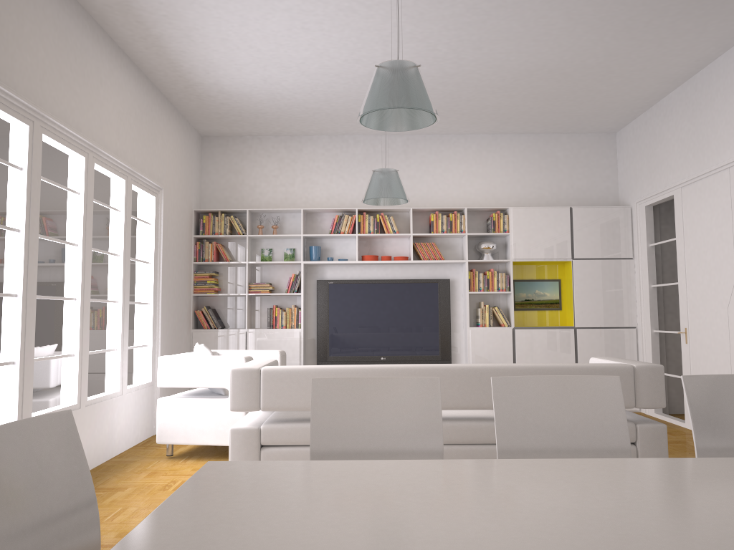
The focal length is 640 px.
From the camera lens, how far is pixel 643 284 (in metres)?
7.43

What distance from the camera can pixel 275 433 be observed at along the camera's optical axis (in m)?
3.79

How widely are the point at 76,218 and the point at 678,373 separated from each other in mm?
6606

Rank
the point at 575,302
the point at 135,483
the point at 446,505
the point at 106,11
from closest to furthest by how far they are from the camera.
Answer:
the point at 446,505, the point at 135,483, the point at 106,11, the point at 575,302

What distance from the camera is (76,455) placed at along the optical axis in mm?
1542

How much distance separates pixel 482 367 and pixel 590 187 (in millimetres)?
5112

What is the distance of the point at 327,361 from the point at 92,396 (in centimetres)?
326

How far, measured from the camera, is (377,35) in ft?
17.5

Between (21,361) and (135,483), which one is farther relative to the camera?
(135,483)

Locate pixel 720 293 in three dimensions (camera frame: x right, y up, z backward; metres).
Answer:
(3.24, -0.29, -5.83)

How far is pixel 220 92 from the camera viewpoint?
6622 millimetres

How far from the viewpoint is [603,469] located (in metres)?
1.77

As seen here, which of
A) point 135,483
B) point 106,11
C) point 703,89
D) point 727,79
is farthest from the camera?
point 703,89

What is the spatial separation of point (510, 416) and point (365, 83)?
4.77 metres

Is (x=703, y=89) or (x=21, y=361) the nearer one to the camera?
(x=21, y=361)

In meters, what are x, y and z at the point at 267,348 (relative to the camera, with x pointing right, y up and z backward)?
(-1.19, -1.04, -7.62)

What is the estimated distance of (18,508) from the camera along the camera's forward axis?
1.29 metres

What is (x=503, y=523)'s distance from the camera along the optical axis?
132cm

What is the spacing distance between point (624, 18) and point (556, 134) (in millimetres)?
3228

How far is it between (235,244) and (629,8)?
16.8 ft

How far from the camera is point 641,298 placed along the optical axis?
7465 mm

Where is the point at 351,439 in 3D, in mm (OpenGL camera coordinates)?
(-55, -636, -2273)

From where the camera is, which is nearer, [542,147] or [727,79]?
[727,79]
